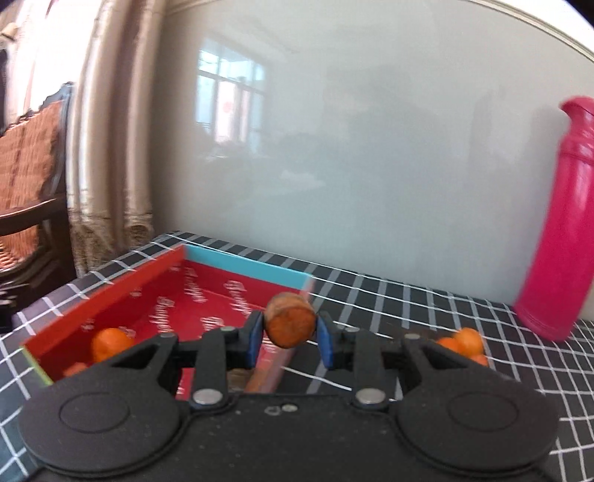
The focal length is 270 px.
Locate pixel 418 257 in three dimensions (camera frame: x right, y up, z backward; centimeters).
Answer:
(21.8, -0.9, -43.6)

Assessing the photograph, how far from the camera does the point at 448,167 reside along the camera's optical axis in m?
0.375

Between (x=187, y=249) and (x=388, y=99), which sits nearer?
(x=187, y=249)

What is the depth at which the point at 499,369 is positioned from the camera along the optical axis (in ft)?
0.762

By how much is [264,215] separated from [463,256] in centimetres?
36.6

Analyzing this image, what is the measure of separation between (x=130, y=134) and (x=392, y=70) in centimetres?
51.2

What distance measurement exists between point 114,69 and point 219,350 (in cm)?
61.7

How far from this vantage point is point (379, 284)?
1.350 feet

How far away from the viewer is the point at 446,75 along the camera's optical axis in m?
0.325

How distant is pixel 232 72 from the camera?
445 mm

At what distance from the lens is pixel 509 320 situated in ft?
1.058

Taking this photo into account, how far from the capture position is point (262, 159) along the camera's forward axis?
1.579 ft

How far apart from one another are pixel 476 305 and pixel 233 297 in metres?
0.370

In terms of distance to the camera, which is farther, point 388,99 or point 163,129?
point 163,129

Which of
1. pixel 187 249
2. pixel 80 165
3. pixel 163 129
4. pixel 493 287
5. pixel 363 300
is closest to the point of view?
pixel 187 249

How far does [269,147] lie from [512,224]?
45.2cm

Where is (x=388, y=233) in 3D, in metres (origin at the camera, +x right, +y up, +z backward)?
(0.164, 0.032, -0.443)

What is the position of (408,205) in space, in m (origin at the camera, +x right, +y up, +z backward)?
(0.192, 0.075, -0.418)

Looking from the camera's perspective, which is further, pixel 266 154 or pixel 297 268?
pixel 266 154

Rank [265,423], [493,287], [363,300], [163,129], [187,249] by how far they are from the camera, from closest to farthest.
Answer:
1. [265,423]
2. [187,249]
3. [363,300]
4. [493,287]
5. [163,129]

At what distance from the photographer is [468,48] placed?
28.9 cm

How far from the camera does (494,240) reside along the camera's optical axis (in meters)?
0.377

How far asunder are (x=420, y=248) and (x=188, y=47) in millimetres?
624
